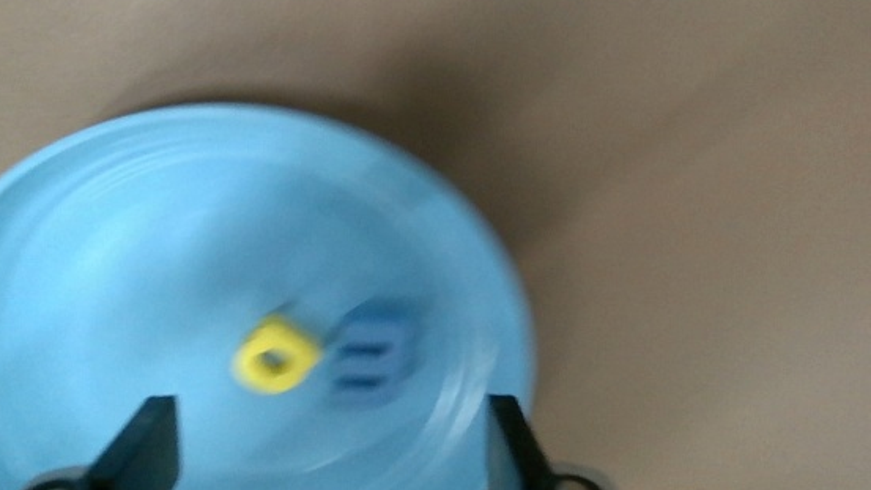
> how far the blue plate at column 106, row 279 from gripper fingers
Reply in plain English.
Straight-line range from the fingertips to the blue plate at column 106, row 279: 93mm.
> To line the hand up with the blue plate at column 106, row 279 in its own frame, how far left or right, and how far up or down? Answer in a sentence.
Aligning the claw with the blue plate at column 106, row 279 in the gripper's own frame takes 79mm to the left and 27mm up.
